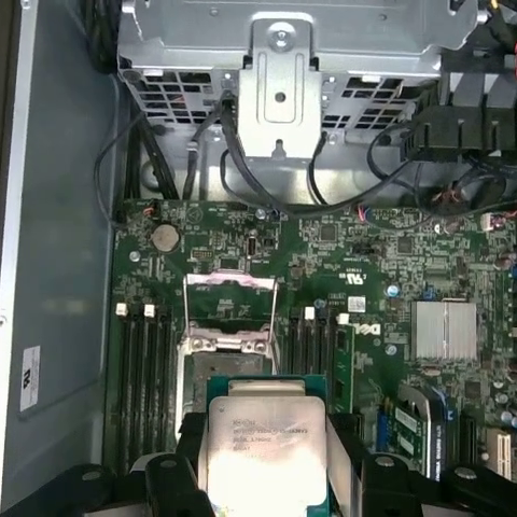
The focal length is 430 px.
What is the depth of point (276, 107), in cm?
24.8
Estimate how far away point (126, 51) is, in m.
0.253
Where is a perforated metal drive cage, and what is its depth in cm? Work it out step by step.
Position in the image: (345, 65)
Edges: (124, 80), (432, 80)
Size in the image = 432 - 124 = 308 px
Actual size ≈ 18.9 cm
Depth = focal length * actual size / size in the image = 430 * 18.9 / 308 = 26.4 cm
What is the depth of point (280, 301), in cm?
32.1
